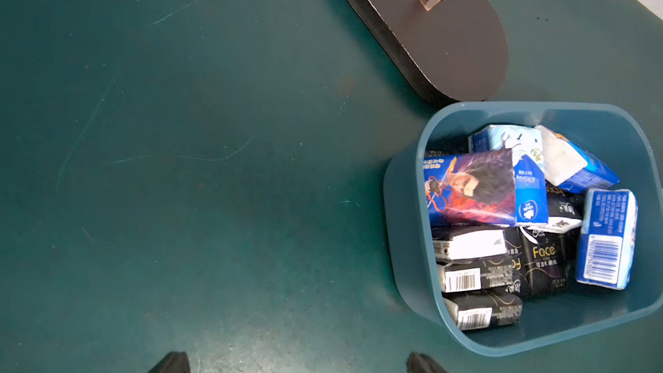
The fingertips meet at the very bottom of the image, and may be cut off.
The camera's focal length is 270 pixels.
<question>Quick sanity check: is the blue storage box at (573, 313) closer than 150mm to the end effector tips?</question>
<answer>no</answer>
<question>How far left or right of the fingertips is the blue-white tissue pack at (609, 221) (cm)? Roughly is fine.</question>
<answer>Laterally, the blue-white tissue pack at (609, 221) lies away from the gripper tips by 25cm to the right.</answer>
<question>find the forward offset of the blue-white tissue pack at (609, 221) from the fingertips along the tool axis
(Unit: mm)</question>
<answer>Along the gripper's pointing direction, the blue-white tissue pack at (609, 221) lies ahead of the fingertips by 129mm.</answer>
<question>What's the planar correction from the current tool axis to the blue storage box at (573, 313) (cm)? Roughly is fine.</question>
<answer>The sideways and vertical offset from the gripper's axis to the blue storage box at (573, 313) is 22cm to the right and 7cm down.</answer>
